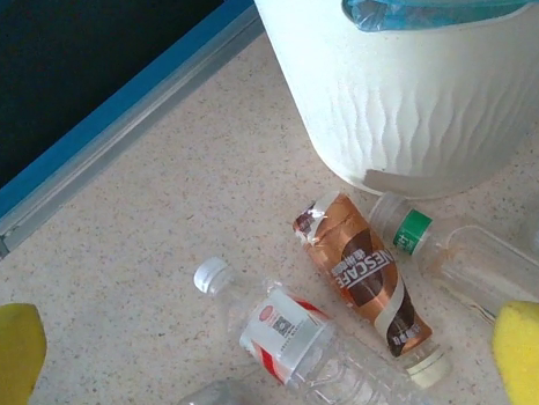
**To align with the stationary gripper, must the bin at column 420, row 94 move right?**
nope

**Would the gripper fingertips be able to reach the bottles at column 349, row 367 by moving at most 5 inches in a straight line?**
nope

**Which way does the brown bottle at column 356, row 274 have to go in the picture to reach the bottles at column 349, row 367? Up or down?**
down

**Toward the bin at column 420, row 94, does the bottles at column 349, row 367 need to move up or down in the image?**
up

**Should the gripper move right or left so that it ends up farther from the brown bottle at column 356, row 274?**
left

